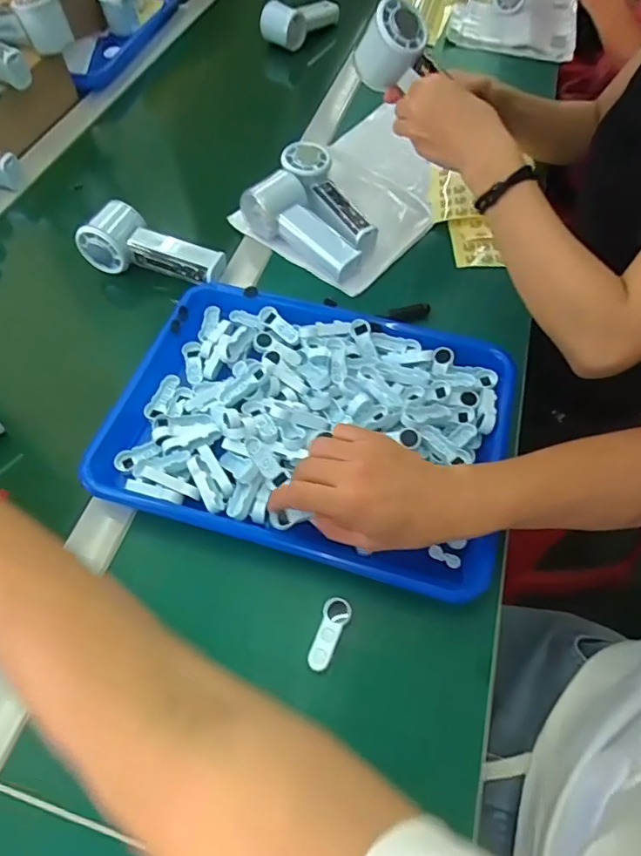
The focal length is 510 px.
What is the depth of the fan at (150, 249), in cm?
56.2
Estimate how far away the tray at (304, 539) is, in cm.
44.8
